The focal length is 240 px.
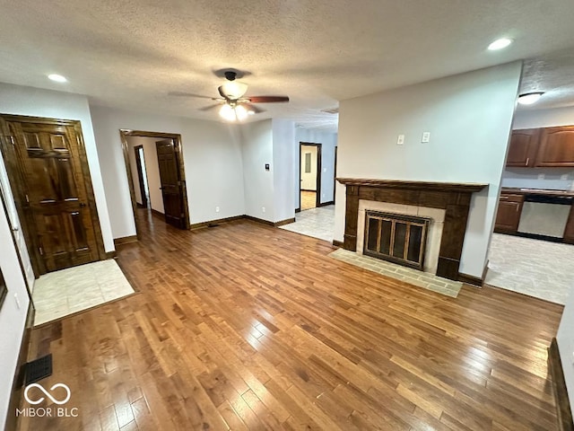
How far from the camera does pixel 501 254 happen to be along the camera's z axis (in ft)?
12.2

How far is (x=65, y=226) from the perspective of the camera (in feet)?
11.0

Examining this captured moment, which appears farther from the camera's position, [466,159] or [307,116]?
[307,116]

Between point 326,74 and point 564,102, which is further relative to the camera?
point 564,102

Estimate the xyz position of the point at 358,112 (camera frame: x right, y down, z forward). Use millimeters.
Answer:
(1054, -1517, 3473)

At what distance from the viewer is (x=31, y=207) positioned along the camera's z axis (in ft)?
10.1

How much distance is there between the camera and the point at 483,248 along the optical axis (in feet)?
8.98

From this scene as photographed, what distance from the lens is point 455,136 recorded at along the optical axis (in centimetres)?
275

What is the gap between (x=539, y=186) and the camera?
15.2 ft

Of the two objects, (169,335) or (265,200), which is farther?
(265,200)

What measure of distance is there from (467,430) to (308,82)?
3.26 m

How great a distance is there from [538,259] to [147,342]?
207 inches

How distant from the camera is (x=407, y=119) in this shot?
3055 mm

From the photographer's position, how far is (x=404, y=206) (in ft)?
10.7

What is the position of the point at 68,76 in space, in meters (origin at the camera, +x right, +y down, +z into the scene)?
(-2.39, -1.52, 2.58)

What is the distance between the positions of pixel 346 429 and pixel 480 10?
2.71 meters

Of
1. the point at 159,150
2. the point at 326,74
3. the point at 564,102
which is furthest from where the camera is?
the point at 159,150

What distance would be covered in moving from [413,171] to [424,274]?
1369 mm

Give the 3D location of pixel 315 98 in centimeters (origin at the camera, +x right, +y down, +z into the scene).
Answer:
(42, -173, 347)

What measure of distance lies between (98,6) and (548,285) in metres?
5.00

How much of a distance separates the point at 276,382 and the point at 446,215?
2.66 m

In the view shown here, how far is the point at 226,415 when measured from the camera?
56.7 inches

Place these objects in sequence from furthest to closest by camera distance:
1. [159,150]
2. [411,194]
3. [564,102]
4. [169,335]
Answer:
[159,150], [564,102], [411,194], [169,335]
